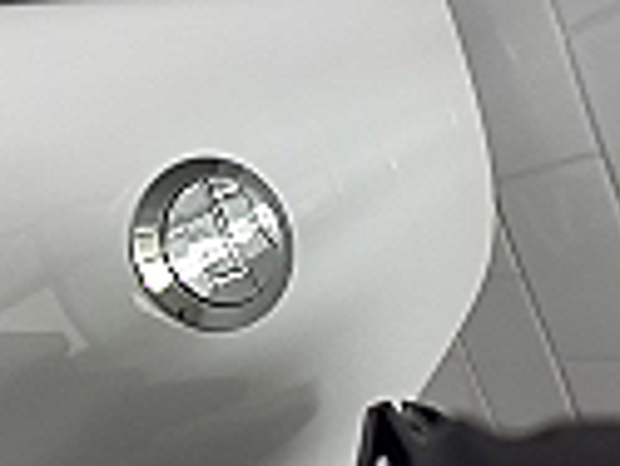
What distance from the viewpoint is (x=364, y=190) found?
19.7 centimetres

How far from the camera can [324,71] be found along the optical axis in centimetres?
19.6

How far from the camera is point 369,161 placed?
20.3 cm

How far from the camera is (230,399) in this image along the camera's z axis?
14.0 centimetres

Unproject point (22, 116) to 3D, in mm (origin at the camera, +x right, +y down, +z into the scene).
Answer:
(-77, -31, 119)

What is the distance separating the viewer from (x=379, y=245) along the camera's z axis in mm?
197

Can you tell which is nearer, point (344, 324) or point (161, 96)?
point (161, 96)

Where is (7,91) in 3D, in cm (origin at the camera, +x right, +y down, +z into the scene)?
(-8.0, -3.8, 11.8)

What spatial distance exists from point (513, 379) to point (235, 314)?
13.10 inches

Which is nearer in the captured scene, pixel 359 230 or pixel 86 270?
pixel 86 270

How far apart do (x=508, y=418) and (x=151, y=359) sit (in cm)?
38.8

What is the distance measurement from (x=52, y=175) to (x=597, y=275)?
33.4 cm

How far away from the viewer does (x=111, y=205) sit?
0.426 ft

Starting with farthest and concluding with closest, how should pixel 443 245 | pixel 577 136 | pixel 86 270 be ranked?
pixel 577 136 → pixel 443 245 → pixel 86 270

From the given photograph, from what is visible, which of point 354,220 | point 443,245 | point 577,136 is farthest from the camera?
point 577,136

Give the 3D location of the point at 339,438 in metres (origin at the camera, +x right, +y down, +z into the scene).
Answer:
(0.011, 0.077, 0.164)

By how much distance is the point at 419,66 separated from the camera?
24.2 centimetres

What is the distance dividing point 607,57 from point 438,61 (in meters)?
0.104

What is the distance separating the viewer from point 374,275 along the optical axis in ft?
0.628

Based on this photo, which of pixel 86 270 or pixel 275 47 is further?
pixel 275 47

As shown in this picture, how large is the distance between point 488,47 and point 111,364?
30.5 centimetres

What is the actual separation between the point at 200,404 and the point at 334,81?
14.2 cm

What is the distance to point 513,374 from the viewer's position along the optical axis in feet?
1.270
